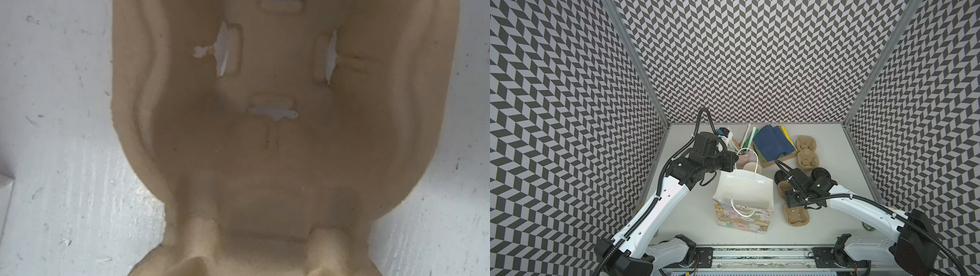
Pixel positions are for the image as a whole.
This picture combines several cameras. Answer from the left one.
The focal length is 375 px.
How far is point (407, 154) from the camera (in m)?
0.109
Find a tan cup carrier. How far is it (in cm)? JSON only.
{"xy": [283, 37], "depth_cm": 15.0}
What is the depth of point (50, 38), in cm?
15.9
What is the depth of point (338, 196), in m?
0.116
